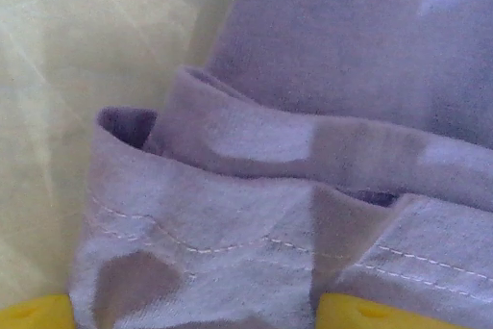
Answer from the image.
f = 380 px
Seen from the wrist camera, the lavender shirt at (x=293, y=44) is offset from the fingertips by 2 cm right.
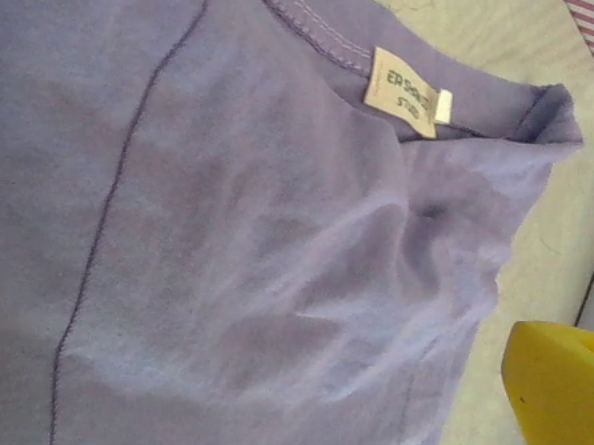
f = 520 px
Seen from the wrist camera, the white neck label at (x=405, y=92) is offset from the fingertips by 5 cm right.
